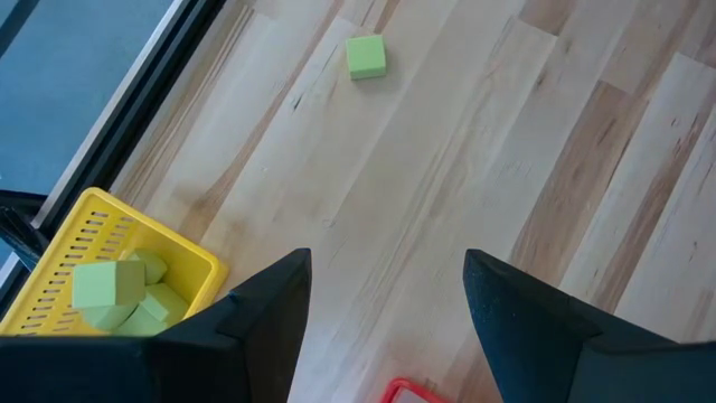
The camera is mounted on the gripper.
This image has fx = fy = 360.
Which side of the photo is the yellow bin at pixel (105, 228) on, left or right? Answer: Left
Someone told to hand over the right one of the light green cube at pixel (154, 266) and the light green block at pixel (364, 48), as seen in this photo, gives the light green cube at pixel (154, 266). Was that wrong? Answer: Yes
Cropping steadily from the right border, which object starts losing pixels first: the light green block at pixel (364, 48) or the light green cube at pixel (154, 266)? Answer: The light green block
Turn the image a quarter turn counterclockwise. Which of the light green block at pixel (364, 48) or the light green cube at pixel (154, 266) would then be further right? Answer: The light green cube
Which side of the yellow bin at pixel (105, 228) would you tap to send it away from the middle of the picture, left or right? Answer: Right
